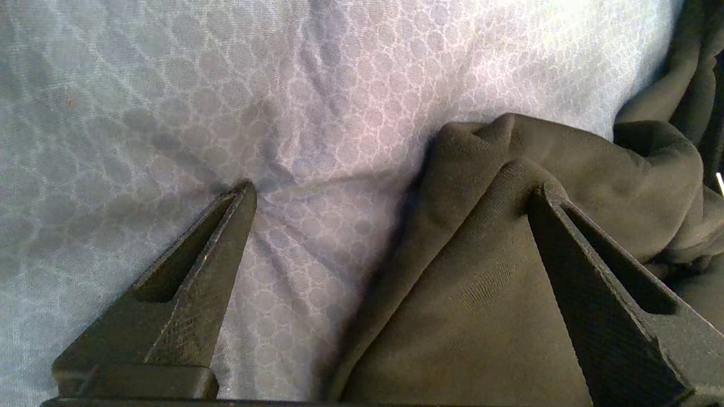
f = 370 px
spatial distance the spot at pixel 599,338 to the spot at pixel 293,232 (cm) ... 10
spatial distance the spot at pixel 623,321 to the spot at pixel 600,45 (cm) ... 20
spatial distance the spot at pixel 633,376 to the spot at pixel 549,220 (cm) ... 4
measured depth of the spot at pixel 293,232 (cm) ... 13
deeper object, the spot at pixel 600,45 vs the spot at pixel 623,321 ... spot at pixel 600,45
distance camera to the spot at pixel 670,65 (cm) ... 25
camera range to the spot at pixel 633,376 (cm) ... 6
